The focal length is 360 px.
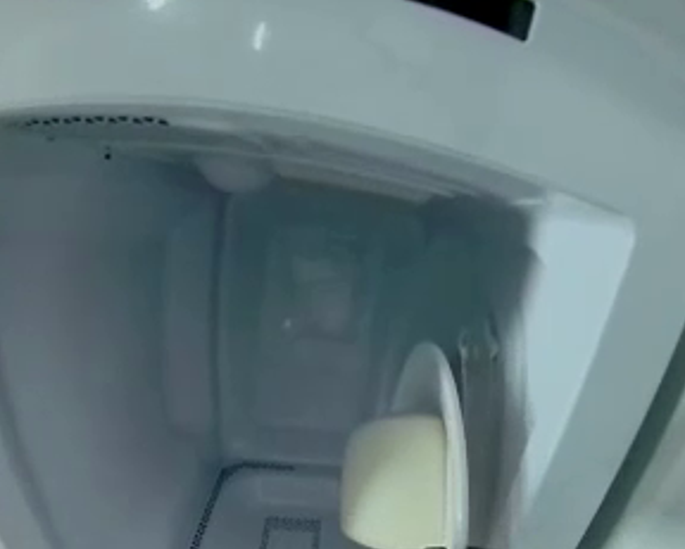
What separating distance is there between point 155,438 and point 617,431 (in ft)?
1.051

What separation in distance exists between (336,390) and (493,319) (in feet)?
0.857

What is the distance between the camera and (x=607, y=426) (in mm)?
76

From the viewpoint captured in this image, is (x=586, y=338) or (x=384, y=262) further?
(x=384, y=262)

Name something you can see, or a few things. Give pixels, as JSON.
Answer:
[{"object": "food", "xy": [386, 481]}, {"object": "plate", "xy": [455, 464]}]

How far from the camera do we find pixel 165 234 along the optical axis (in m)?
0.301

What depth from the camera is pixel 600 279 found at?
0.079 metres

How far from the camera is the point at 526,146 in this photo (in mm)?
71

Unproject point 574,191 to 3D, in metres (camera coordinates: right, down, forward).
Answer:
(0.050, -0.022, 0.071)

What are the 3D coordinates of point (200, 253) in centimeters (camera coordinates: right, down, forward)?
(-12.8, -2.2, 34.7)

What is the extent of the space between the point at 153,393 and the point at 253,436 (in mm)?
133

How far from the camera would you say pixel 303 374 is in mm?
370

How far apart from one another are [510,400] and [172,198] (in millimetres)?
289

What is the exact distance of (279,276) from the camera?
0.365 metres

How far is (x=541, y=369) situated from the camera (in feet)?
0.316

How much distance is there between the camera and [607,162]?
68 mm

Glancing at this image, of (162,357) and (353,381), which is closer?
(162,357)

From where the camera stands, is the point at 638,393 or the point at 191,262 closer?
the point at 638,393
